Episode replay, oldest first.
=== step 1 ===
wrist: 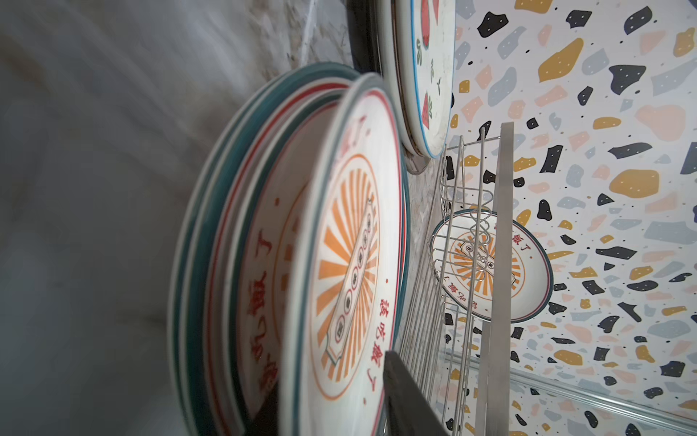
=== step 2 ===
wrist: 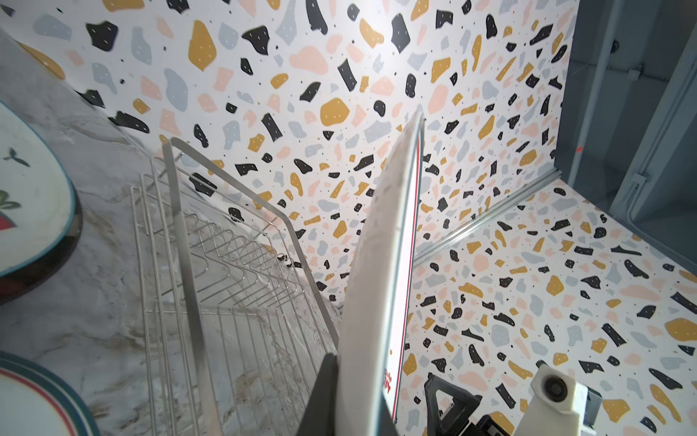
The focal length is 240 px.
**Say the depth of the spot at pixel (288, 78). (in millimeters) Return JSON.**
{"value_mm": 468}

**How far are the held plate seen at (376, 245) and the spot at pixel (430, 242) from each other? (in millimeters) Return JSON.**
{"value_mm": 920}

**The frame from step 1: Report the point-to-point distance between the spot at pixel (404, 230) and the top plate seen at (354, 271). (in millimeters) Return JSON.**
{"value_mm": 85}

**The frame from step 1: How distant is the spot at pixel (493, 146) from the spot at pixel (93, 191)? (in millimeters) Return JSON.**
{"value_mm": 612}

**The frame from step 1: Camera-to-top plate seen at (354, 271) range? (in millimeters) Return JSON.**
{"value_mm": 137}

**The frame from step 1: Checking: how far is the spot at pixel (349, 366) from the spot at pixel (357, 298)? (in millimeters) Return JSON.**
{"value_mm": 33}

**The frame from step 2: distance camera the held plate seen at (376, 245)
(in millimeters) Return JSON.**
{"value_mm": 80}

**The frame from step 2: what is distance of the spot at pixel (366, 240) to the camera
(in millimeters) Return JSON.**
{"value_mm": 88}

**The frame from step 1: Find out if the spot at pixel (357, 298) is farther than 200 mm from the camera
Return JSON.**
{"value": false}

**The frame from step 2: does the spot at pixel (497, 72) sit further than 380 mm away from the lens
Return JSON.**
{"value": true}

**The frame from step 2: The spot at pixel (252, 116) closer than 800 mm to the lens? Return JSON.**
{"value": true}

